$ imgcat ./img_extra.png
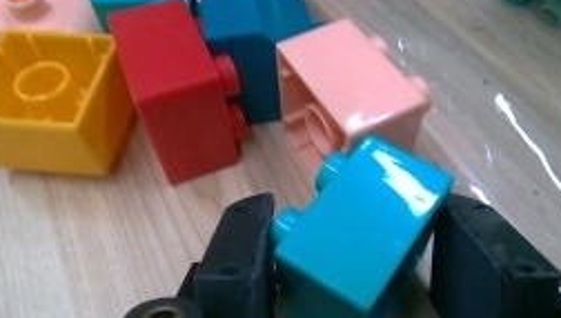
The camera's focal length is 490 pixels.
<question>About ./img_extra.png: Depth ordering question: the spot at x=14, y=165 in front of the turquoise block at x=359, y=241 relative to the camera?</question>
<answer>No</answer>
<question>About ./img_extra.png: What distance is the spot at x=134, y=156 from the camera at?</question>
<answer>Approximately 0.136 m</answer>
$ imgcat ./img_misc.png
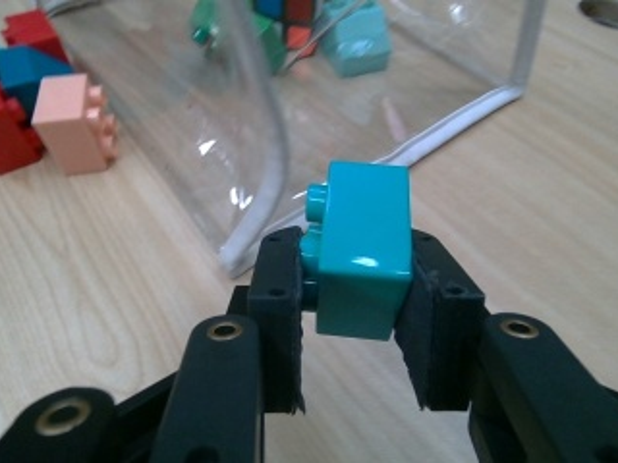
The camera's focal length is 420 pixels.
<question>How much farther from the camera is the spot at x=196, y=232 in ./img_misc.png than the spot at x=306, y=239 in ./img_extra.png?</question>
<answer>0.107 m</answer>
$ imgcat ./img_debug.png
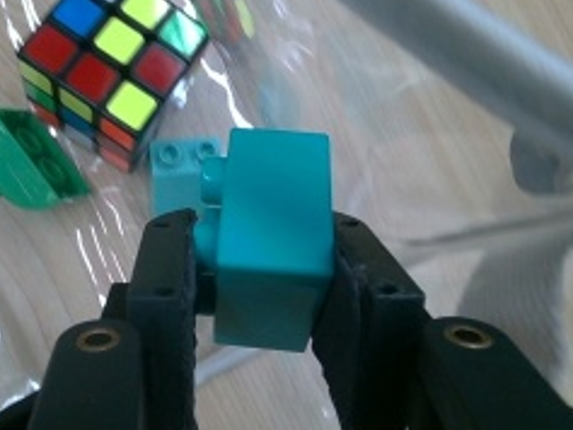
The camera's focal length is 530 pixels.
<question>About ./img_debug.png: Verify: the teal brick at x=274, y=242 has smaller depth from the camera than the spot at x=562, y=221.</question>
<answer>Yes</answer>
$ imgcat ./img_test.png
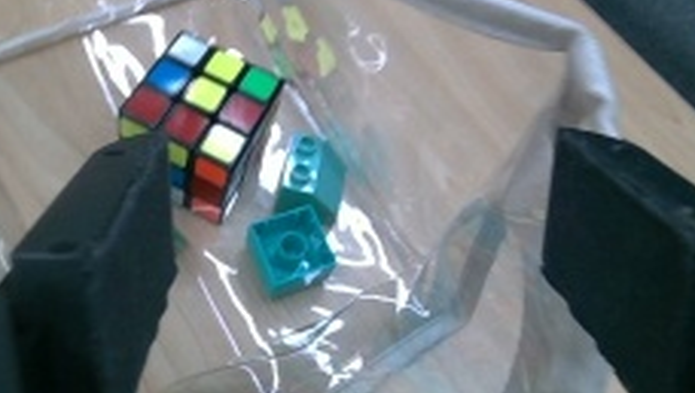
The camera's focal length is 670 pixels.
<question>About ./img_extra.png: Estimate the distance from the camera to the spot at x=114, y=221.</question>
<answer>Approximately 0.124 m</answer>
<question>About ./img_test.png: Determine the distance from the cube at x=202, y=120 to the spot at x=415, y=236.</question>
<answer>Approximately 0.129 m</answer>
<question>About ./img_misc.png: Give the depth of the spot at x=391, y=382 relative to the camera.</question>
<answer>Approximately 0.146 m</answer>
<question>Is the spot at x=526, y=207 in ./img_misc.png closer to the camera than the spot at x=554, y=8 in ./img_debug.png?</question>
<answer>Yes</answer>
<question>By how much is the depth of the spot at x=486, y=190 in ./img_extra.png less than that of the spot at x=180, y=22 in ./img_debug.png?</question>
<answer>0.081 m</answer>
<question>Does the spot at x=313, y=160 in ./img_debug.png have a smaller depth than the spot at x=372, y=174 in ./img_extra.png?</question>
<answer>No</answer>
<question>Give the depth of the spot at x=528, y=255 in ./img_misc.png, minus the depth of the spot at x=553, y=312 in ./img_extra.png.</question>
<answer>0.118 m</answer>
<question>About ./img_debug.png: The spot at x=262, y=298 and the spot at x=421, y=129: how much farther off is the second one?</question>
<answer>Approximately 0.212 m</answer>
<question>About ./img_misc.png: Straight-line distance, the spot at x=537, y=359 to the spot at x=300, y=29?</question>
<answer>Approximately 0.235 m</answer>
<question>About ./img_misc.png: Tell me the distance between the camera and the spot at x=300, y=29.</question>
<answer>Approximately 0.247 m</answer>
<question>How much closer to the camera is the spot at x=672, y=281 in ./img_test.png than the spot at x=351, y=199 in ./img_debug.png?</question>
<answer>0.210 m</answer>
